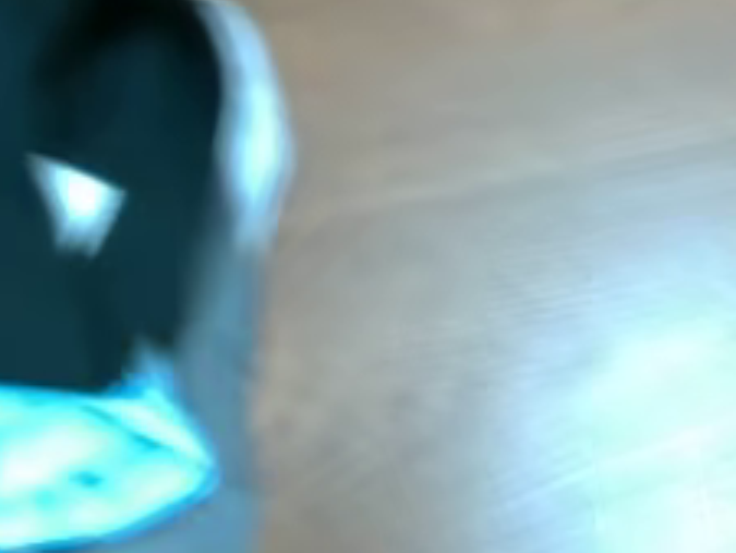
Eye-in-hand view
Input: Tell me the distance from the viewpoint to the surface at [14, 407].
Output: 33 centimeters
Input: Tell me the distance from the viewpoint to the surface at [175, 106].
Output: 37 centimeters
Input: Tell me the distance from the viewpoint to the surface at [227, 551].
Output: 45 centimeters
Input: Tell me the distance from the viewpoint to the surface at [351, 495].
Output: 49 centimeters
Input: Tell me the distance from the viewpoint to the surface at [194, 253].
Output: 36 centimeters
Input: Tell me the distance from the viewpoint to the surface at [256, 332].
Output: 51 centimeters
